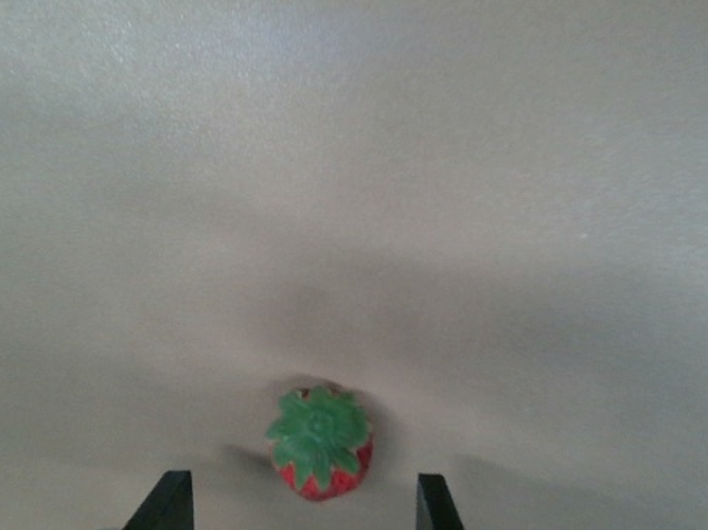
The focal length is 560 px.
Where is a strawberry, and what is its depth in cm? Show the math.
Location: (320, 437)
Edge pixels: (311, 389), (331, 496)
Size in pixels = √((331 − 311)² + (496 − 389)²) = 109 px
Physical size ≈ 3.1 cm
Depth = focal length × physical size ÷ size in pixels = 560 × 3.1 ÷ 109 = 15.9 cm
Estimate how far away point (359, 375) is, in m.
0.174
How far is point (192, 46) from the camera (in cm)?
15.6
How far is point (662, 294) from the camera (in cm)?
16.6
